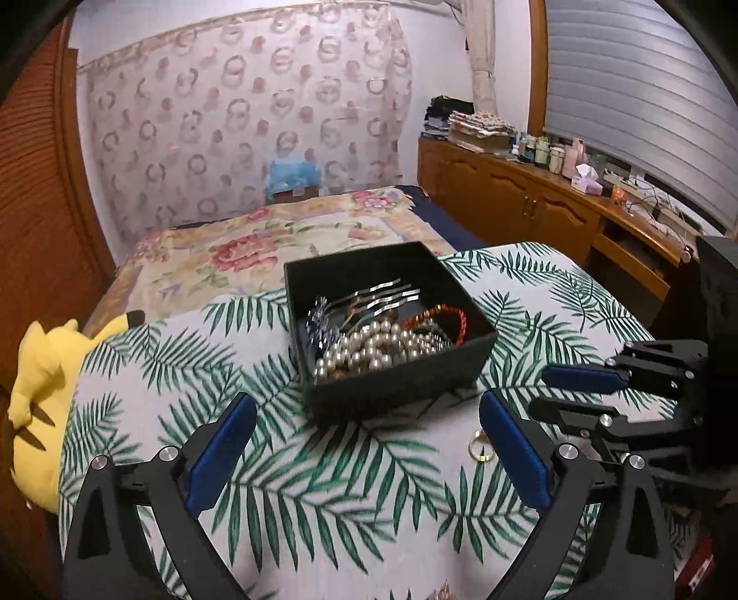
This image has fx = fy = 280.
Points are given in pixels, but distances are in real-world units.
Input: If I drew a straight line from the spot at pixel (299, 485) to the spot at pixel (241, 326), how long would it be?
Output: Best guess: 16.3 cm.
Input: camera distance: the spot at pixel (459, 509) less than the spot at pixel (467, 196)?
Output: yes
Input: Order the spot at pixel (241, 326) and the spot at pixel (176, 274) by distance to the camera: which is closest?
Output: The spot at pixel (241, 326) is closer.
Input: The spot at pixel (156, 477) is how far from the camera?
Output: It's about 5.2 cm away.
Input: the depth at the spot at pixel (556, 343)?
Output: I'd say 23.7 cm.
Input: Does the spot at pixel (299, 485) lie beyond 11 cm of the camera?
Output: yes
